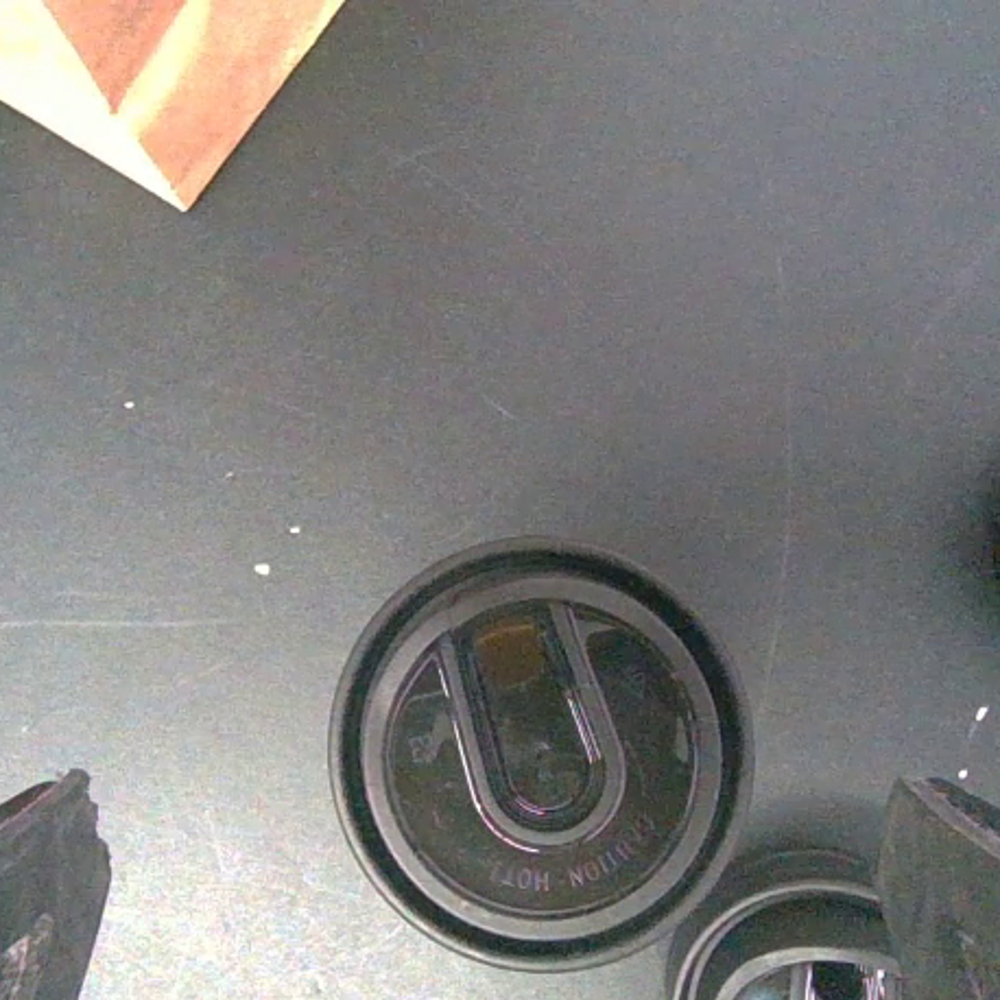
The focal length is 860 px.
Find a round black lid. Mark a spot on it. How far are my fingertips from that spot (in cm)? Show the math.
Where the fingertips would meet: at (491, 824), depth ≈ 9.6 cm
Round black lid: at (542, 754), depth ≈ 17.2 cm
Ahead = object depth − fingertip depth = 17.2 − 9.6 = 7.6 cm
Right of the fingertips ≈ 1.2 cm
Down from the fingertips ≈ 1.2 cm
Total distance = √(ahead² + right² + down²) = √(7.6² + 1.2² + 1.2²) = 7.8 cm
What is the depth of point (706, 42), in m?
0.325
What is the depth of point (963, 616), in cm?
28.4
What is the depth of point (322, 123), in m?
0.327
